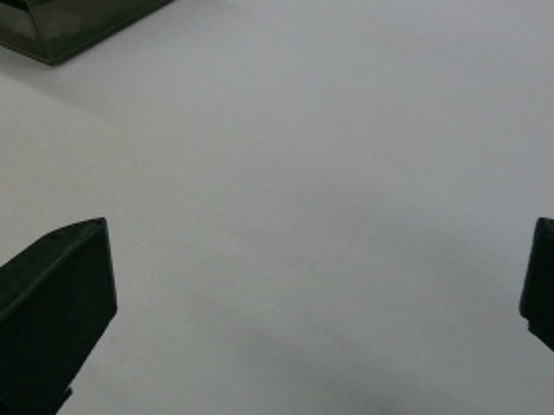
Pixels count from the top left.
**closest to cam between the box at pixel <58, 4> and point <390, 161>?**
Point <390, 161>

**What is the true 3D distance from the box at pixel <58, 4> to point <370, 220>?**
About 20.4 cm

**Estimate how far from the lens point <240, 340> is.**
About 13.9 cm

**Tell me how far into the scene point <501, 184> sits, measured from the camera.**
About 18.5 cm

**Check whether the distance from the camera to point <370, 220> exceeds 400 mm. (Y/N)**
N

